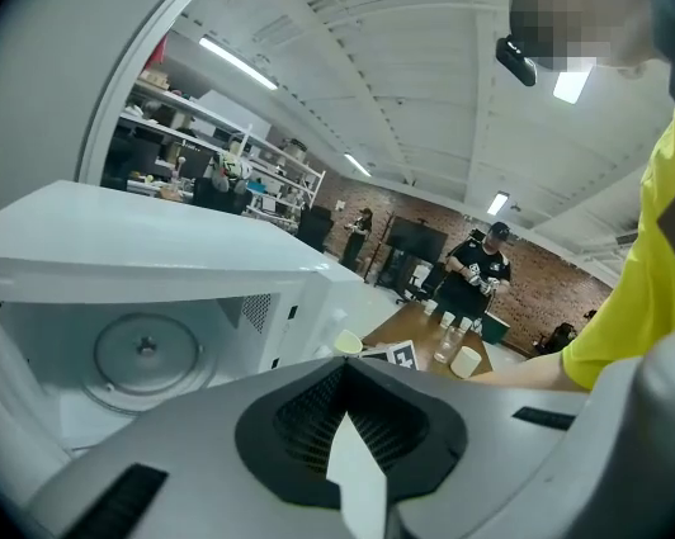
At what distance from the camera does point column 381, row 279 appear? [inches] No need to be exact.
Close to 186in.
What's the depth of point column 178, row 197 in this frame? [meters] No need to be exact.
Point column 178, row 197 sits about 1.50m away.
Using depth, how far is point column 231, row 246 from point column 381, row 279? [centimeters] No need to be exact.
Around 469cm.
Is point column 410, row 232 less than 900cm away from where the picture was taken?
Yes
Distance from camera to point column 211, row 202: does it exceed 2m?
No
